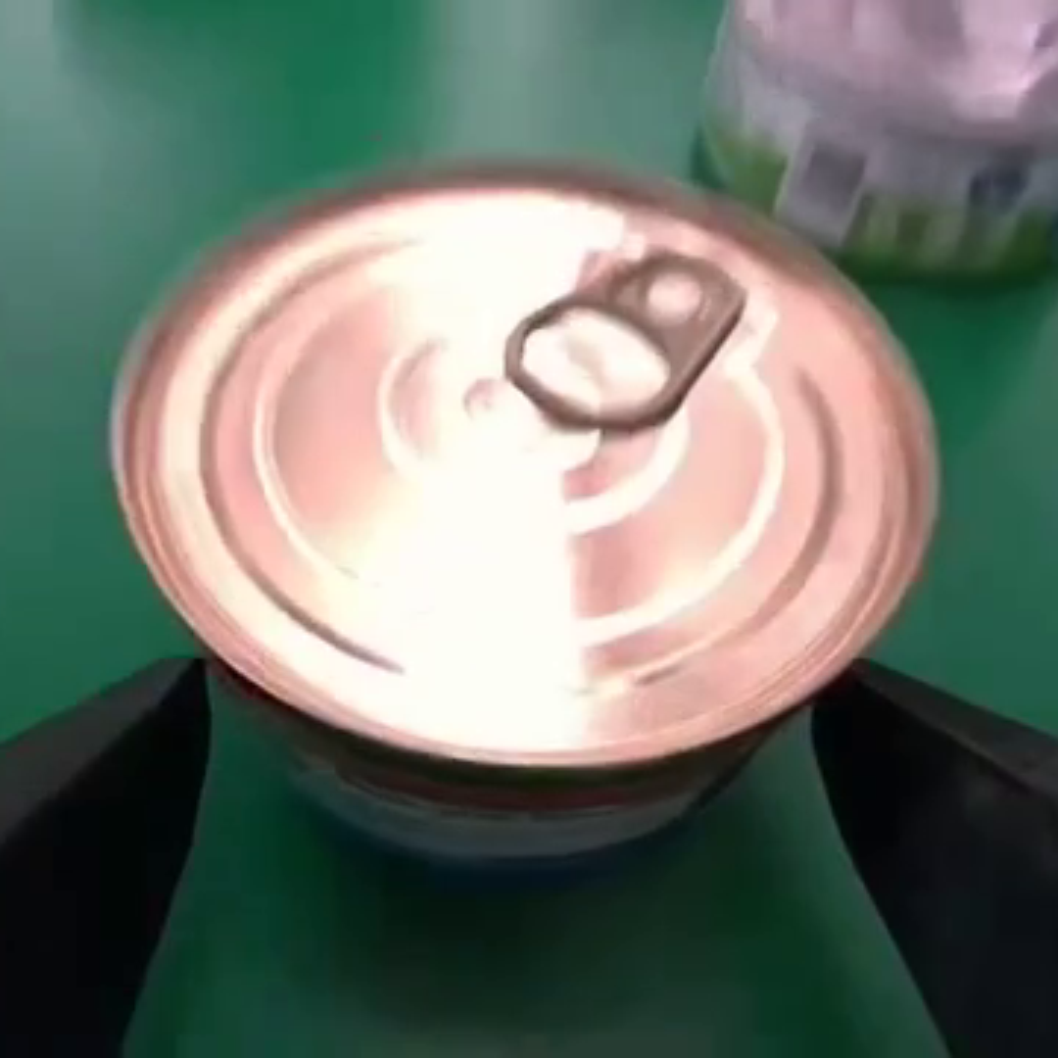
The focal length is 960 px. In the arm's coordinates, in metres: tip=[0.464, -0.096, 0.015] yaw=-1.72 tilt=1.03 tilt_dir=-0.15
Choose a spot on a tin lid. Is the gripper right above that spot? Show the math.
Tin lid: pixel (536, 553)
Where the gripper would land: (524, 704)
Offset right in the image ≈ -0.002 m
Offset up in the image ≈ -0.002 m
Image right, in the arm's axes = (cos(yaw), sin(yaw)) = (cos(-1.72), sin(-1.72)) = (-0.149, -0.989)
Image up, in the arm's axes = (-sin(yaw), cos(yaw)) = (0.989, -0.149)
Move = offset right × image right + offset up × image up = -0.002 × (-0.149, -0.989) + (-0.002) × (0.989, -0.149) = (-0.002, 0.002) m
Target = tip + move = (0.464, -0.096) + (-0.002, 0.002) = (0.462, -0.094) m
Distance to move = √((-0.002)² + 0.002²) = 0.003 m
Lined up (within 0.02 m)? 0.003 < 0.02, so yes
